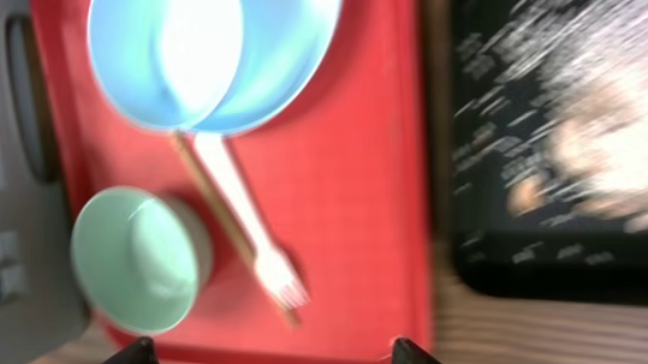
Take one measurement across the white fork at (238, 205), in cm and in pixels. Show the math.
Actual span ≈ 15.4 cm
Edge pixels: (200, 134), (293, 306)
Apparent span = sqrt((293 - 200)^2 + (306 - 134)^2) = 196 px
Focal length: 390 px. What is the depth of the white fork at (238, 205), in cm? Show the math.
Distance from the camera = focal length * actual span / apparent span = 390 * 15.4 / 196 = 30.6 cm
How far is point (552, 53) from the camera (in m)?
0.22
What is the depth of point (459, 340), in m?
0.27
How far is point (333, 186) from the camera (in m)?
0.28
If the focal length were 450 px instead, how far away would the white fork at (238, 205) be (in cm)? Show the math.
Distance from the camera = focal length * actual span / apparent span = 450 * 15.4 / 196 = 35.4 cm
